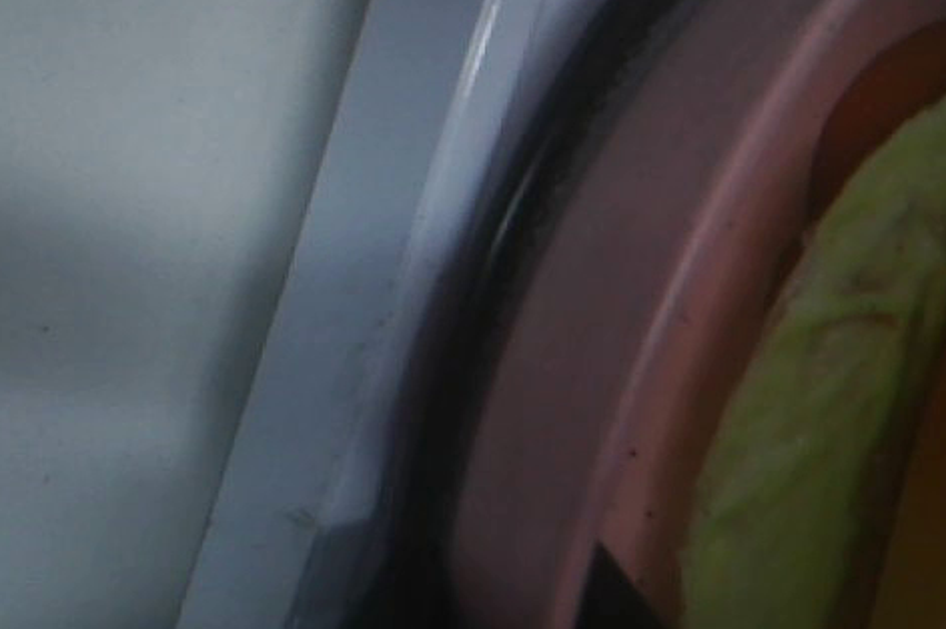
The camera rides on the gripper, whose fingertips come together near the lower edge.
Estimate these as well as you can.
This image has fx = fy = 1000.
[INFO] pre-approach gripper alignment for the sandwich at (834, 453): right by 4.8 cm, up by 0.9 cm
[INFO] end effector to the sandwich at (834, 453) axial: 2.3 cm
